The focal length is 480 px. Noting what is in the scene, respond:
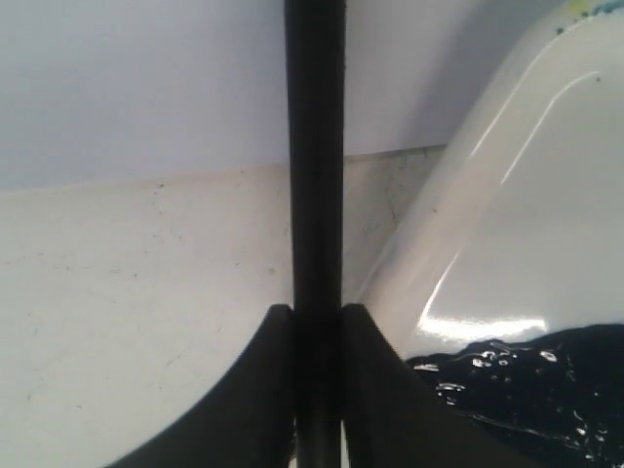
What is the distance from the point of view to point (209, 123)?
0.423 feet

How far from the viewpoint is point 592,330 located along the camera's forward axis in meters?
0.133

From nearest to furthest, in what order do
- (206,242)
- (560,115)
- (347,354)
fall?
(347,354), (560,115), (206,242)

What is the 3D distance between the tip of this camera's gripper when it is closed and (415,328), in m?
0.035

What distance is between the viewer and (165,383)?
0.505 feet

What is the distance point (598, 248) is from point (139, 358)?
0.447 feet

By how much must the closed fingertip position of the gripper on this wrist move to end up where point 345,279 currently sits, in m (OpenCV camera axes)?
(0.008, -0.013, 0.018)

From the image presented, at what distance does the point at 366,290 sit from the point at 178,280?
55 mm

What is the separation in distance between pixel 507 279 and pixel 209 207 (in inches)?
3.34

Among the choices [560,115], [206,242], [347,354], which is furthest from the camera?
[206,242]

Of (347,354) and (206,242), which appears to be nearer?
(347,354)

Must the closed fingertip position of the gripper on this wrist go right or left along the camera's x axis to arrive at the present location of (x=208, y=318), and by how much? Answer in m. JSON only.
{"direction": "left", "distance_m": 0.033}

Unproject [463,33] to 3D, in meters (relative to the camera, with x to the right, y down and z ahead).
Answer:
(0.037, -0.043, 0.116)

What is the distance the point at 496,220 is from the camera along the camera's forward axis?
128 mm

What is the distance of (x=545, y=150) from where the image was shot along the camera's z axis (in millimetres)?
121

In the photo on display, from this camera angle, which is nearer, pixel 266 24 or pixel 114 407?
pixel 266 24

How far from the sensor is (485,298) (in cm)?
13.4

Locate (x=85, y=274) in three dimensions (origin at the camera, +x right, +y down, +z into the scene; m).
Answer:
(-0.068, 0.019, 0.146)

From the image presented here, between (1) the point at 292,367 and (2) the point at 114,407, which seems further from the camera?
(2) the point at 114,407

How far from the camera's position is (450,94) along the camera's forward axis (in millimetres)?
120

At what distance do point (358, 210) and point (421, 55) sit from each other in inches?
1.68

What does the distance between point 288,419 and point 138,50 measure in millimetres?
97

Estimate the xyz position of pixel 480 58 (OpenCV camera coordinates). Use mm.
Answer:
(41, -37, 117)

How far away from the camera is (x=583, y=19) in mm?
104

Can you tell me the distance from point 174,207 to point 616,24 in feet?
0.383

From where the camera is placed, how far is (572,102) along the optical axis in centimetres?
11.7

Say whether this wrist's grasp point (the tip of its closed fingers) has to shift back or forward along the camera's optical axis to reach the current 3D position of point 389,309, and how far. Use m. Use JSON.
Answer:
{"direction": "forward", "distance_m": 0.019}
